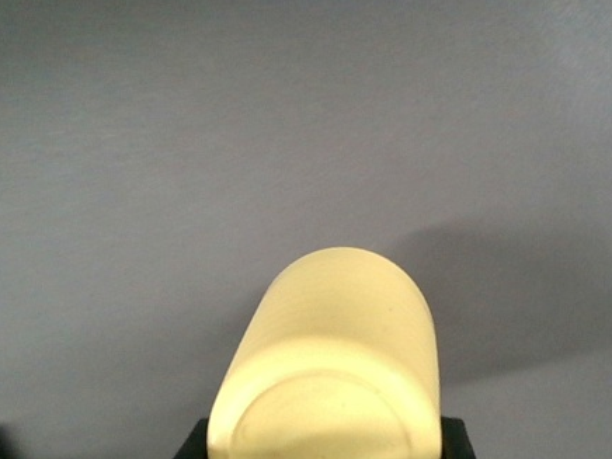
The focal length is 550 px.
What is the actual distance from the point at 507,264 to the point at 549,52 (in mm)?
100

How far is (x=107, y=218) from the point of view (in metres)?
0.287

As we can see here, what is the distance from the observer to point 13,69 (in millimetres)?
284

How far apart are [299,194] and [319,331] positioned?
14.2 centimetres

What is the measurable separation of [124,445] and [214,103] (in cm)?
19.4

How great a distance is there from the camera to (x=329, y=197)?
267mm

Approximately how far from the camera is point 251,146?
0.270m

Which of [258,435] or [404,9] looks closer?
[258,435]

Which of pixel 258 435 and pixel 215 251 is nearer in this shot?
pixel 258 435

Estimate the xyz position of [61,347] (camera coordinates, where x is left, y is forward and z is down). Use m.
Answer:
(0.132, 0.302, 0.064)

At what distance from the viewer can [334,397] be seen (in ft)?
0.409

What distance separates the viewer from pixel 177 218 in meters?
0.281

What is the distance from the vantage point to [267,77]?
26.4 centimetres

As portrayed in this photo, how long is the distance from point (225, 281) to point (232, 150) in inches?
2.60

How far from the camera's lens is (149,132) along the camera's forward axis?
27.7cm

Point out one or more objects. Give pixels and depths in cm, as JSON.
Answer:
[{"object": "yellow cup", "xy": [330, 399], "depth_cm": 12.5}]

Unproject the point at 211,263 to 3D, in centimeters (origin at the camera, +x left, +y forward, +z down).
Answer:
(4.8, 28.2, 1.8)

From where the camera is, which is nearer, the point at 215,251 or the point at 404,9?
the point at 404,9
